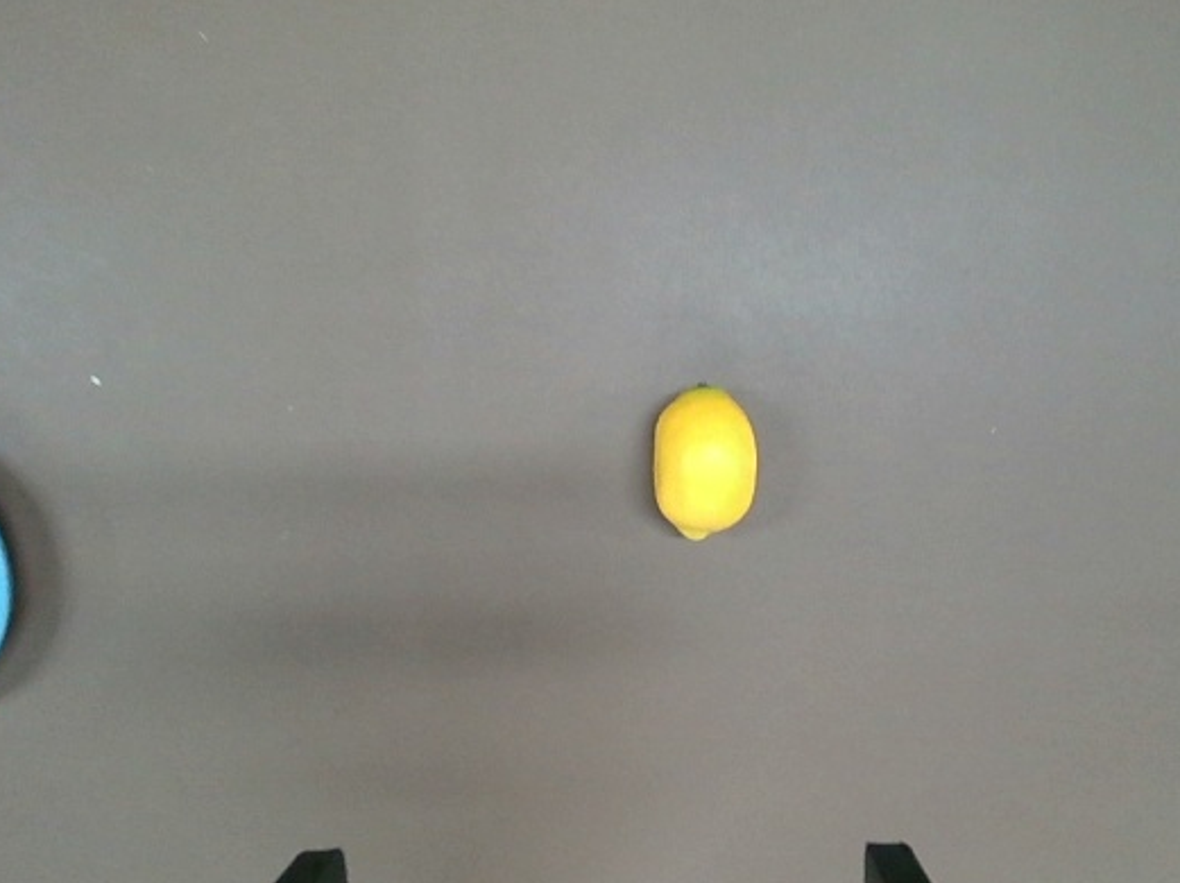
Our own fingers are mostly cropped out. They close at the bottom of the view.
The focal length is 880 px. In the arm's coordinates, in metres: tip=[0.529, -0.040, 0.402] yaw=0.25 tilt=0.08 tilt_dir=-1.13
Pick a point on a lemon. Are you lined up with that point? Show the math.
Lemon: pixel (705, 465)
Where the gripper would land: (631, 514)
Offset right in the picture ~ 0.043 m
Offset up in the picture ~ 0.036 m
Picture right, in the arm's axes = (cos(yaw), sin(yaw)) = (cos(0.25), sin(0.25)) = (0.969, 0.247)
Picture up, in the arm's axes = (-sin(yaw), cos(yaw)) = (-0.247, 0.969)
Move = offset right * picture right + offset up * picture up = 0.043 * (0.969, 0.247) + 0.036 * (-0.247, 0.969) = (0.033, 0.046) m
New position = tip + move = (0.529, -0.040) + (0.033, 0.046) = (0.562, 0.006) m
Distance to move = sqrt(0.033**2 + 0.046**2) = 0.057 m
Lined up (within 0.02 m)? 0.057 >= 0.02, so no
